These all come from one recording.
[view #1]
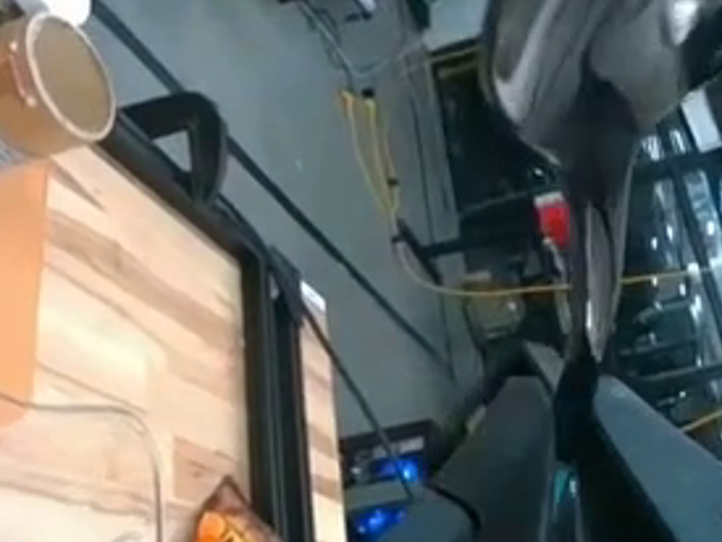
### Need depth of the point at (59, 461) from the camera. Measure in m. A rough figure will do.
Roughly 0.5 m.

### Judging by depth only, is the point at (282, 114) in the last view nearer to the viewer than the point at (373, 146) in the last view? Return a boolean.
True

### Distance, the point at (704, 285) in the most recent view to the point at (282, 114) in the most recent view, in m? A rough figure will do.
Roughly 2.5 m.

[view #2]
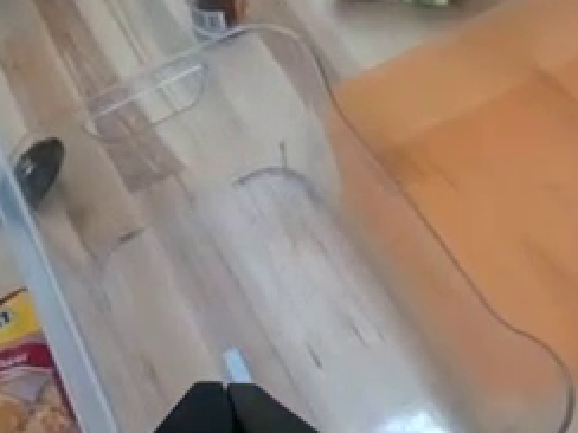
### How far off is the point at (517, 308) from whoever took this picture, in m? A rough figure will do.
Roughly 0.4 m.

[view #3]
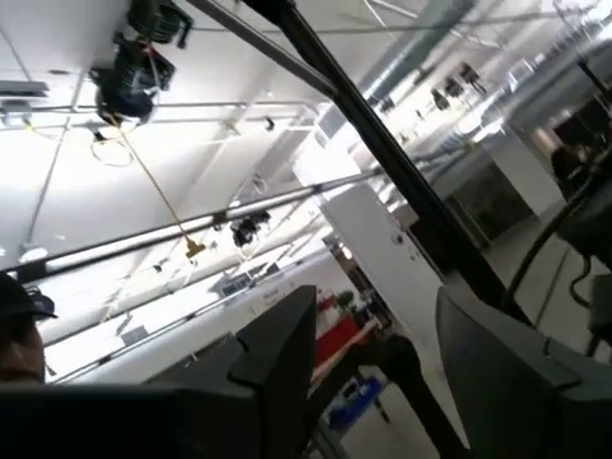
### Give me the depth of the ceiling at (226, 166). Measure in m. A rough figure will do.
Roughly 4.0 m.

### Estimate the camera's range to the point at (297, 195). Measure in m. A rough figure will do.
Roughly 4.2 m.

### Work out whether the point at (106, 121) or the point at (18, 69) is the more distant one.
The point at (106, 121).

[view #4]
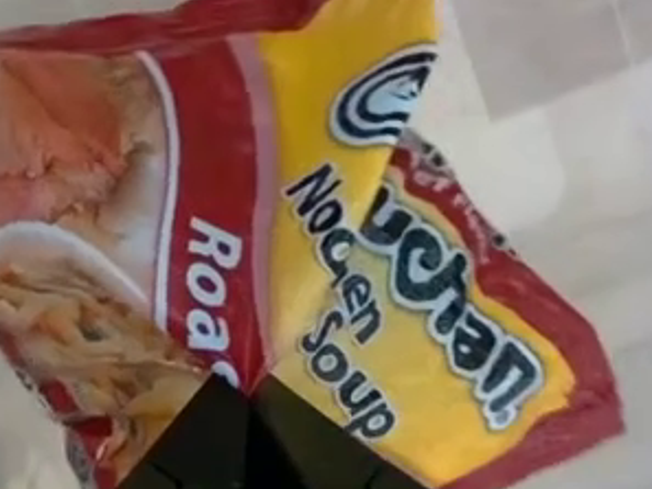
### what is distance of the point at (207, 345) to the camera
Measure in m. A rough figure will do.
Roughly 0.1 m.

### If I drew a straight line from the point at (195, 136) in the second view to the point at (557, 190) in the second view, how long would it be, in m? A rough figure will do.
Roughly 0.2 m.

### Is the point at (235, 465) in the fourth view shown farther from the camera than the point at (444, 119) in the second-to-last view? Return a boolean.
False

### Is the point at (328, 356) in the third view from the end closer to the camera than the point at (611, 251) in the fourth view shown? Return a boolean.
False

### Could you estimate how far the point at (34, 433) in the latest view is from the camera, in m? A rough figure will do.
Roughly 0.2 m.

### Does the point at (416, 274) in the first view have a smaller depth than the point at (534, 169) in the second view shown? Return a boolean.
False

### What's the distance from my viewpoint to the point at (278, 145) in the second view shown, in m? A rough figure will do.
Roughly 0.5 m.

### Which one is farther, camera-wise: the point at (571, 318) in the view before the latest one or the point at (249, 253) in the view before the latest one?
The point at (249, 253) in the view before the latest one.

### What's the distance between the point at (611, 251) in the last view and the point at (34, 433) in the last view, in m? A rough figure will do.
Roughly 0.2 m.

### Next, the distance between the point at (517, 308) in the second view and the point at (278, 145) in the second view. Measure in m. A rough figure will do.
Roughly 0.2 m.

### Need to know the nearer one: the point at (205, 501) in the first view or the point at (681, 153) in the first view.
The point at (205, 501) in the first view.

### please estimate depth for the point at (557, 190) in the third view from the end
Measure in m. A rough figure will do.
Roughly 0.5 m.

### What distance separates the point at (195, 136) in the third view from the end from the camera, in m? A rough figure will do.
Roughly 0.5 m.

